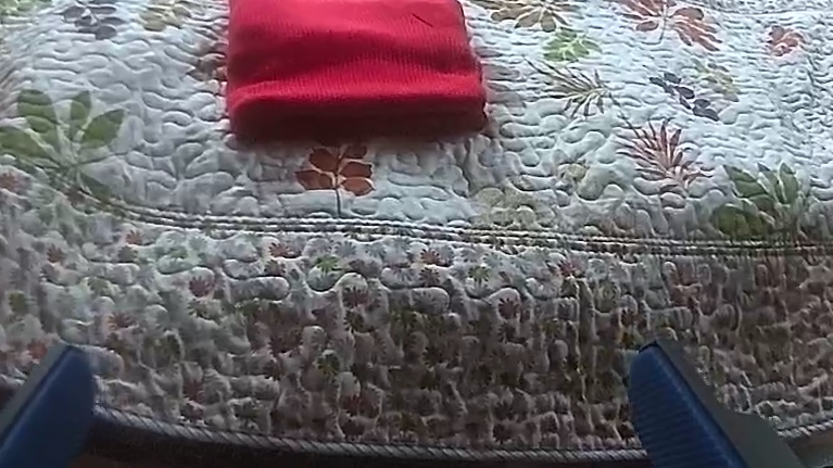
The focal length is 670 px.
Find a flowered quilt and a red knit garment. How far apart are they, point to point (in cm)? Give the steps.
Flowered quilt: pixel (719, 154), depth ≈ 55.4 cm
Red knit garment: pixel (375, 57), depth ≈ 58.6 cm
Difference across the image ≈ 33.1 cm
Depth difference = 58.6 - 55.4 = 3.2 cm
Straight-line distance = √(difference across the image² + depth difference²) = √(33.1² + 3.2²) = 33.3 cm
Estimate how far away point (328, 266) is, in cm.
43.6
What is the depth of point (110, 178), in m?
0.47
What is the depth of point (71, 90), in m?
0.49
